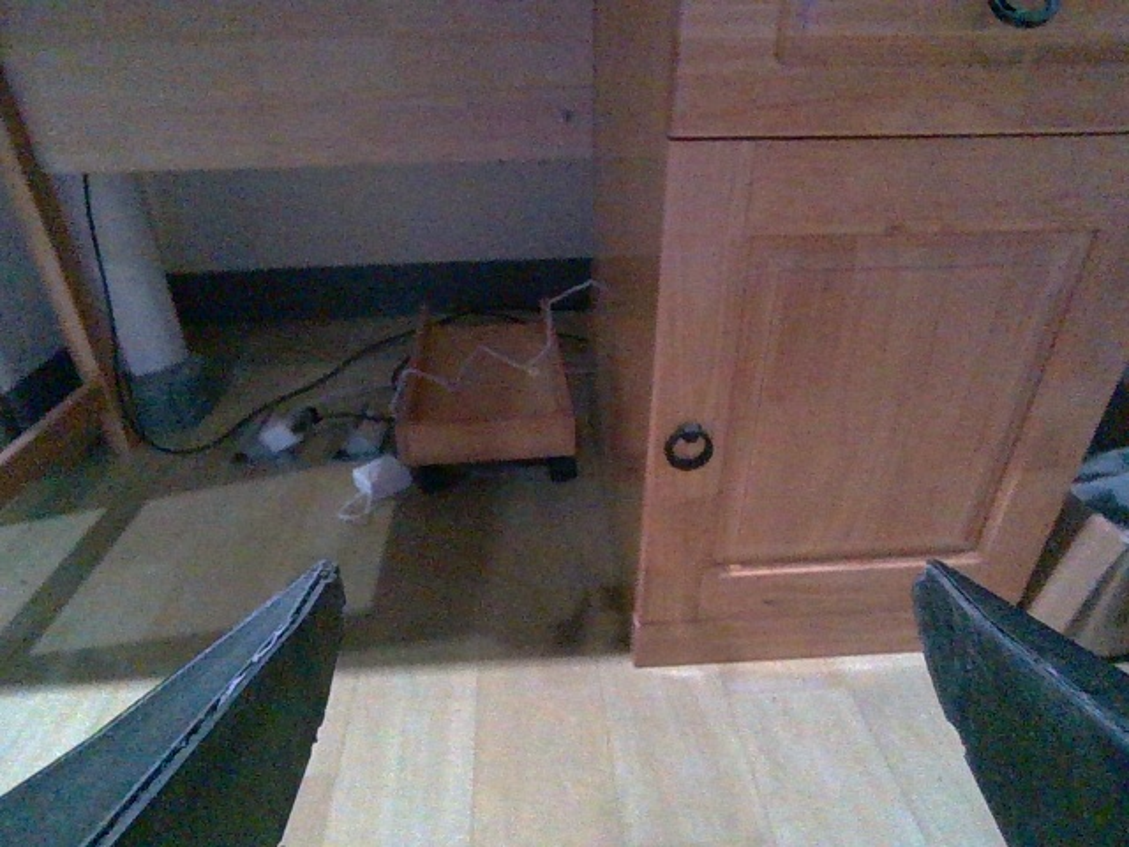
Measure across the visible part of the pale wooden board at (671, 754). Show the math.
Actual span ≈ 12.2 cm
Endpoints: (616, 763), (739, 744)
Span in pixels = √((739 - 616)² + (763 - 744)²) = 124 px
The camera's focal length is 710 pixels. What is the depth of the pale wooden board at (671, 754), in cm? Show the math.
Depth = focal length · actual span / span in pixels = 710 · 12.2 / 124 = 69.9 cm
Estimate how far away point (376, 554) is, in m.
0.929
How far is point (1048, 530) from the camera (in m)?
0.655
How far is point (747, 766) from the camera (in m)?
0.657
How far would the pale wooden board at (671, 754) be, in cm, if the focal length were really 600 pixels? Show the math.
Depth = focal length · actual span / span in pixels = 600 · 12.2 / 124 = 59.0 cm
